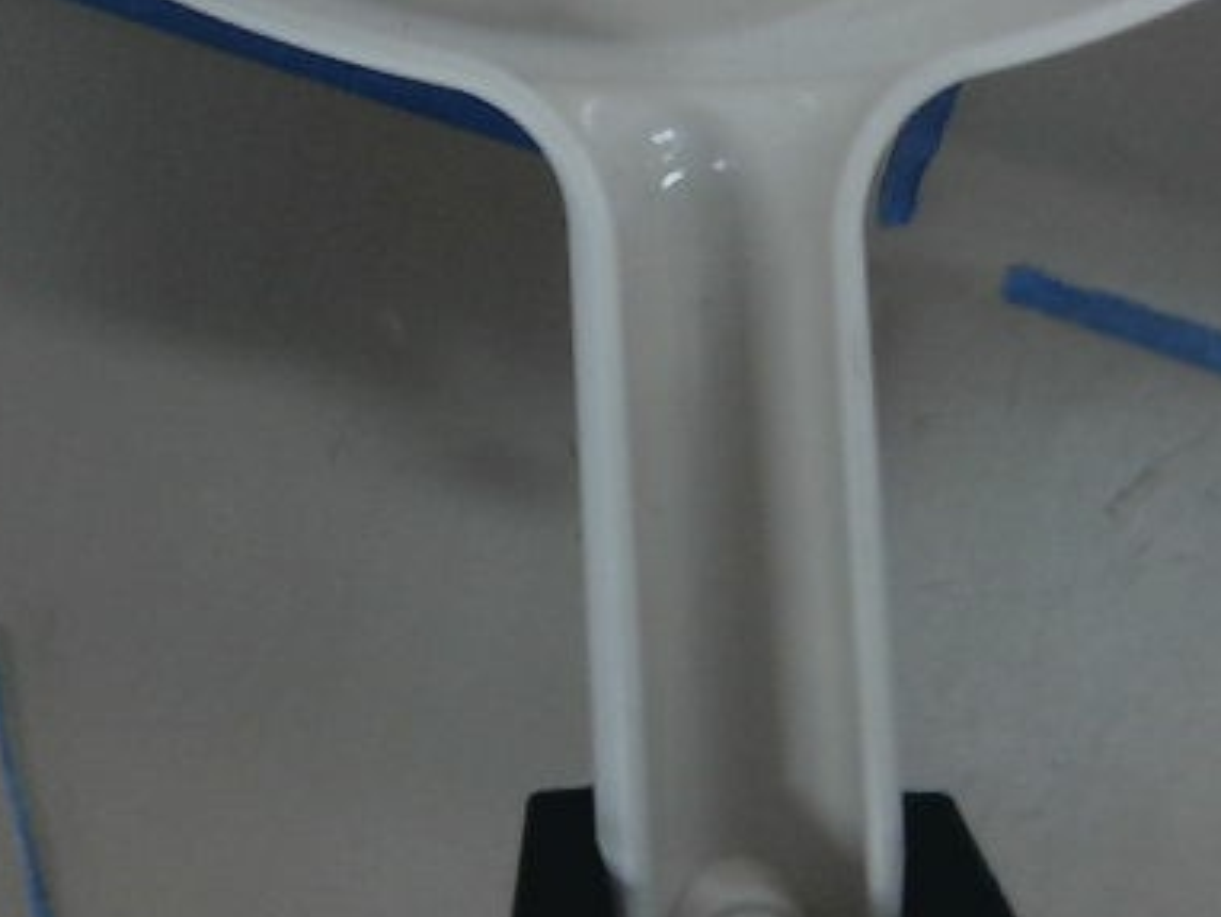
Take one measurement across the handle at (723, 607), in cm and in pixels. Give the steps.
Real size ≈ 2.9 cm
Endpoints: (591, 613), (884, 601)
Size in pixels = √((884 - 591)² + (613 - 601)²) = 293 px
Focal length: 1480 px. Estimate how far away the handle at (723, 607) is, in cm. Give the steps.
Distance from the camera = focal length × real size / size in pixels = 1480 × 2.9 / 293 = 14.6 cm
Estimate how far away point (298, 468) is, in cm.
33.5
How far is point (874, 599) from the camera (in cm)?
14.9
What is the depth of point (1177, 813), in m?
0.36
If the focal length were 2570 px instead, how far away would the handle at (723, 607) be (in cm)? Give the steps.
Distance from the camera = focal length × real size / size in pixels = 2570 × 2.9 / 293 = 25.4 cm
